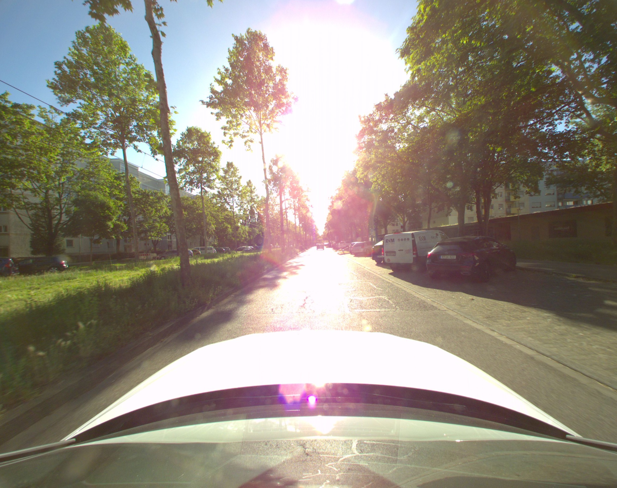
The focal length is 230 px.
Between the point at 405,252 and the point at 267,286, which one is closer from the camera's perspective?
the point at 267,286

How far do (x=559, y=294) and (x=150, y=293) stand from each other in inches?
398

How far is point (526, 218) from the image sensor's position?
3028 cm

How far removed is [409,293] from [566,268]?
6.06 metres

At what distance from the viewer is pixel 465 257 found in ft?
23.8

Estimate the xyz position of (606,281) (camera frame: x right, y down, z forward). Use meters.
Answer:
(7.86, 1.03, 6.18)

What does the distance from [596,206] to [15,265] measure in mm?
51038

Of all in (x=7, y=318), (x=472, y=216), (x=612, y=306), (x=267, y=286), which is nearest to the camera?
(x=7, y=318)

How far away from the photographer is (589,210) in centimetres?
2348

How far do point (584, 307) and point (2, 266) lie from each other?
99.8ft

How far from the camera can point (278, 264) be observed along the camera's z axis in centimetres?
1585

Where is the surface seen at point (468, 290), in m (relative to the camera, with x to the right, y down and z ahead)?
(4.39, 1.32, 6.50)

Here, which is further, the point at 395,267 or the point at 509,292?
the point at 395,267

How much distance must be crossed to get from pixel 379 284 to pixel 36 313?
28.1 ft

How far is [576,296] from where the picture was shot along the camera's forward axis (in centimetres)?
527

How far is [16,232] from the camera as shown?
30.6 metres

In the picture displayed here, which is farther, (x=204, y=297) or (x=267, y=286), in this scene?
(x=267, y=286)

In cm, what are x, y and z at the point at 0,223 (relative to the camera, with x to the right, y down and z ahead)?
(-4066, -249, 3002)

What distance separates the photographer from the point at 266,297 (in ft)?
21.6

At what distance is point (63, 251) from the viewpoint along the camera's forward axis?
32.5 m

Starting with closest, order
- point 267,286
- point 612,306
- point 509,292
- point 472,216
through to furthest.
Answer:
1. point 612,306
2. point 509,292
3. point 267,286
4. point 472,216

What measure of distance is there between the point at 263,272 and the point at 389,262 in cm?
620

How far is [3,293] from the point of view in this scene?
8397 mm
